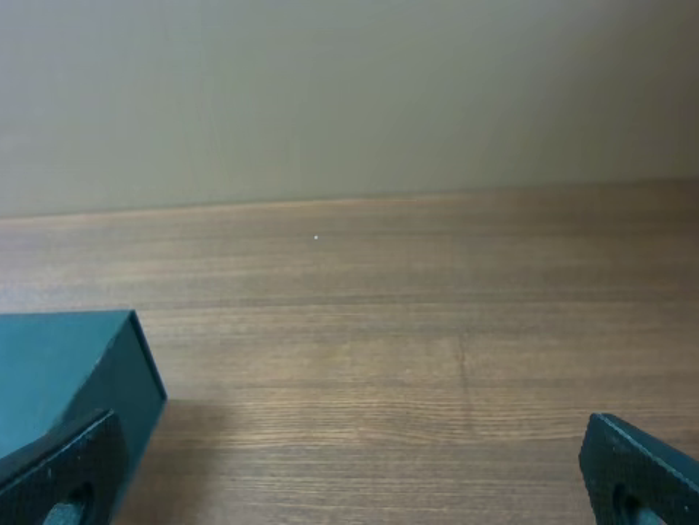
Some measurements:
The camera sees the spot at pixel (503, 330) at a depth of 38.4 centimeters.
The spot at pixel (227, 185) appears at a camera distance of 62.5 centimeters.
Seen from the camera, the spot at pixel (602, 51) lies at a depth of 53.1 centimeters.
